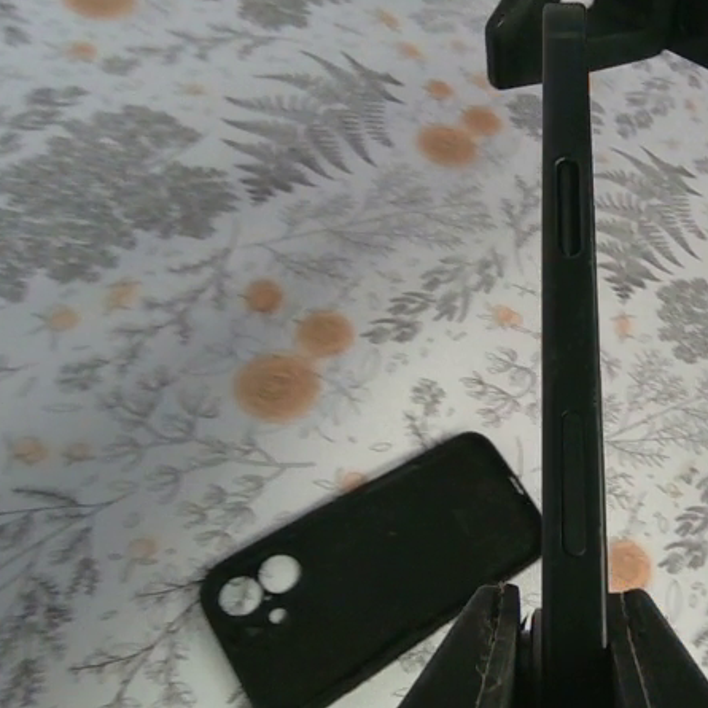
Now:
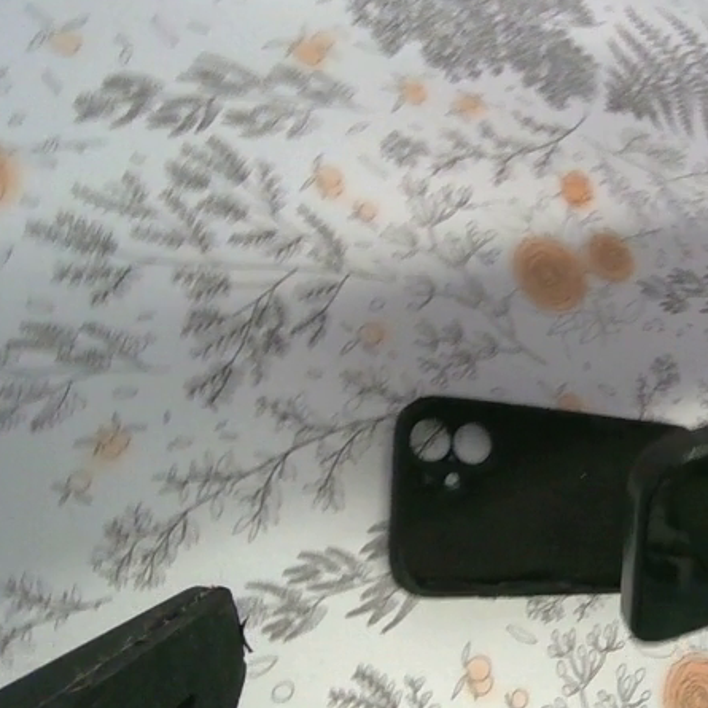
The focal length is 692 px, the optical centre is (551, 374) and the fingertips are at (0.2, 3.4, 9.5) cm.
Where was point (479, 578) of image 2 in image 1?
[344, 675]
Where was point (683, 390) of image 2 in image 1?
[452, 398]
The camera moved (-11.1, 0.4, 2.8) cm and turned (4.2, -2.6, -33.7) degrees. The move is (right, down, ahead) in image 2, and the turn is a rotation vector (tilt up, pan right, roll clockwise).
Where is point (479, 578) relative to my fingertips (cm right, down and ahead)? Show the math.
In image 1: (344, 675)
Lens distortion: small
Corrected for the turn = (344, 675) rotated by (-4.2, 2.6, 33.7) degrees = (224, 568)
Shift in x = 224 − 479 = -255 px
Pixels from centre = 224 − 551 = -327 px
Depth = (focal length × move right − pixels from centre × move ahead) / shift = (692 × (-11.1) − (-327) × 2.8) / (-255) = (-7681.2 − (-915.6)) / (-255) = -6765.6 / (-255) = 26.5 cm
Right of the camera = (x − centre x) × depth / focal length = (479 − 551) × 26.5 / 692 = -2.8 cm
Down from the camera = (y − centre y) × depth / focal length = (578 − 374) × 26.5 / 692 = 7.8 cm
Offset = (right, down, depth) − fingertips = (-2.8, 7.8, 26.5) − (0.2, 3.4, 9.5) = (-3.0, 4.4, 17.0) cm
Between the fingers? no
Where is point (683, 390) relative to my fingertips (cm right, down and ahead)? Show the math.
In image 1: (452, 398)
Lens distortion: small
Corrected for the turn = (452, 398) rotated by (-4.2, 2.6, 33.7) degrees = (471, 396)
Shift in x = 471 − 683 = -212 px
Pixels from centre = 471 − 551 = -80 px
Depth = (focal length × move right − pixels from centre × move ahead) / shift = (692 × (-11.1) − (-80) × 2.8) / (-212) = (-7681.2 − (-224)) / (-212) = -7457.2 / (-212) = 35.2 cm
Right of the camera = (x − centre x) × depth / focal length = (683 − 551) × 35.2 / 692 = 6.7 cm
Down from the camera = (y − centre y) × depth / focal length = (390 − 374) × 35.2 / 692 = 0.8 cm
Offset = (right, down, depth) − fingertips = (6.7, 0.8, 35.2) − (0.2, 3.4, 9.5) = (6.5, -2.6, 25.7) cm
Between the fingers? no
